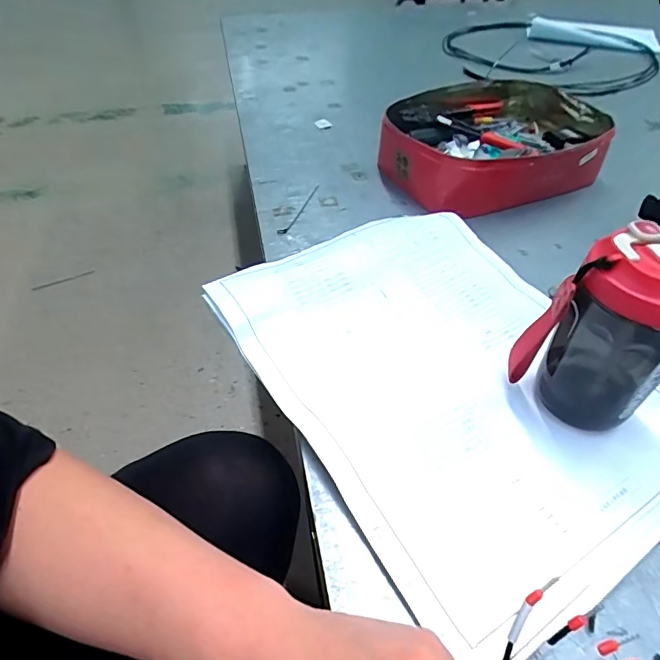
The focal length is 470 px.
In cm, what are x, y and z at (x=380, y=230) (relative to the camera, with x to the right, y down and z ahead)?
(6.0, -11.7, 55.2)

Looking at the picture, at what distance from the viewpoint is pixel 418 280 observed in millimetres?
504

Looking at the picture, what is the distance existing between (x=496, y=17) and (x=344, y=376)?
165.3 centimetres

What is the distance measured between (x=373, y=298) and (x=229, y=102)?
173.4cm

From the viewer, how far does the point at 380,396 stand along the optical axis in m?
0.408

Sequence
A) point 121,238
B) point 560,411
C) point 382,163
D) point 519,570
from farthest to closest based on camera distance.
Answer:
point 121,238
point 382,163
point 560,411
point 519,570

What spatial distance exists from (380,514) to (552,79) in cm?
106.8

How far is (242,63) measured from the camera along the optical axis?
110.7 cm

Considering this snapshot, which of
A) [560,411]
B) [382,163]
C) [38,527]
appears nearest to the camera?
[38,527]

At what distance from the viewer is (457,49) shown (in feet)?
3.842

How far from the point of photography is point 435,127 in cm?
70.1

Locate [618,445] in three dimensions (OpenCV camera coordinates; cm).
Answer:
(23.2, 9.3, 37.7)

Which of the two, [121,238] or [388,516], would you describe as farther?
[121,238]

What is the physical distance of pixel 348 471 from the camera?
0.349 m

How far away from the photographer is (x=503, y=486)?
352mm

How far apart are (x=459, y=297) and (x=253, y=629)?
0.369m

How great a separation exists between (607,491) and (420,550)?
0.152 metres

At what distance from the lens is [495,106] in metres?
0.783

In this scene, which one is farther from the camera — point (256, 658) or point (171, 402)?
point (171, 402)

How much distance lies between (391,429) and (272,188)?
40.3 centimetres

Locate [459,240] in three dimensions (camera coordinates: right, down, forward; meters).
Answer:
(0.146, -0.101, 0.531)

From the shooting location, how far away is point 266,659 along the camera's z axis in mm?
208

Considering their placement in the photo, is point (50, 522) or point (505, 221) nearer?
point (50, 522)
